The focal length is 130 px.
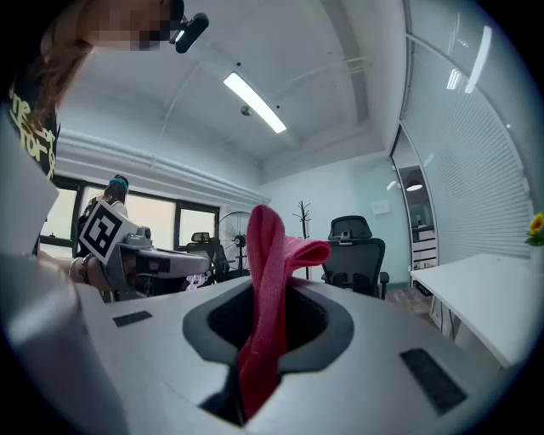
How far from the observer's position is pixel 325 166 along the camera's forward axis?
2.541 metres

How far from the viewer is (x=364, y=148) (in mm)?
2107

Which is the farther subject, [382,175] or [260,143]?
[260,143]

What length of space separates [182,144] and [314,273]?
3662mm

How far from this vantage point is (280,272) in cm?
8.9

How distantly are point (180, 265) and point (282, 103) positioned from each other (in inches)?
113.46

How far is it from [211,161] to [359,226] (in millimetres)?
2844

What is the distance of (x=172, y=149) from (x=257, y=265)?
9.255 ft

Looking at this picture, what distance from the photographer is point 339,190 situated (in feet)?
7.583

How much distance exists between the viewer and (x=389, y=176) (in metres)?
1.759

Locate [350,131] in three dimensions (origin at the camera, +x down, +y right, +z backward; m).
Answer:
(-1.873, 1.709, -2.305)

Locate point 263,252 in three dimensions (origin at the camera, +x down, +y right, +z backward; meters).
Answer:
(0.029, -0.008, -0.097)

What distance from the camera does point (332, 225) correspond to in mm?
1053

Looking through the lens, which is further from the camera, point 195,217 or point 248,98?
point 195,217

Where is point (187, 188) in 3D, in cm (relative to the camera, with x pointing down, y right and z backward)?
(-50.1, -159.4, -208.5)

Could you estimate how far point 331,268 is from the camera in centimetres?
98.7

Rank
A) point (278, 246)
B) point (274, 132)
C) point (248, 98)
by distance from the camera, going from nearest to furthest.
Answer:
point (278, 246)
point (248, 98)
point (274, 132)

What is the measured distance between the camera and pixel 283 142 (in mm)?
2997

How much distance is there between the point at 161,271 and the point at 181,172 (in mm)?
2136

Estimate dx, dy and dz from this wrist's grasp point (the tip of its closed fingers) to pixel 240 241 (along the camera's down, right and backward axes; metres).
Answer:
(0.299, -0.440, -1.547)

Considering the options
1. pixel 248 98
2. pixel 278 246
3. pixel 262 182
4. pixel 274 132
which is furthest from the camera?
pixel 262 182

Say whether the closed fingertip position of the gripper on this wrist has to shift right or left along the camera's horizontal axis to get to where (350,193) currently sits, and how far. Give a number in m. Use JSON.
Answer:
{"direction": "right", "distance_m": 1.442}

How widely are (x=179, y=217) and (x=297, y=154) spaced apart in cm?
300.6

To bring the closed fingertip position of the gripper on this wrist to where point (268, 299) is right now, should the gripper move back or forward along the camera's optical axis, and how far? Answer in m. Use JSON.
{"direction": "back", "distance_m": 0.026}

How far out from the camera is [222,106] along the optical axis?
190.5cm

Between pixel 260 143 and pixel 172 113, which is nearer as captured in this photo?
pixel 172 113

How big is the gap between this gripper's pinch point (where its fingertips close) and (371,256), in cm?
99.7
